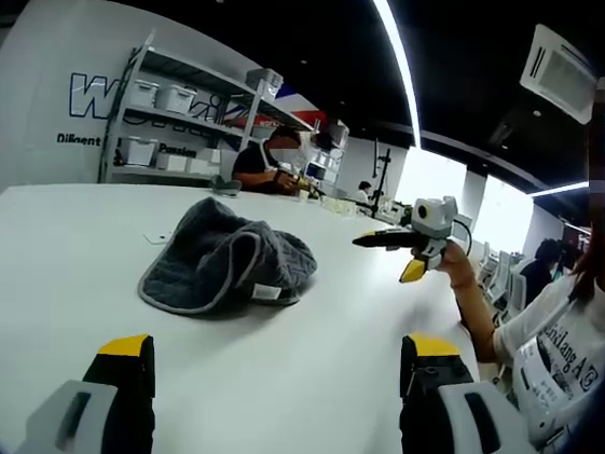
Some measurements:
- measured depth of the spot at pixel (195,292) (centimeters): 23
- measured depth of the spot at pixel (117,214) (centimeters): 41
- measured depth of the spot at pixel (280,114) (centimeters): 311
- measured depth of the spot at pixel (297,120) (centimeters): 328
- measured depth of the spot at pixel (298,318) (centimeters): 27
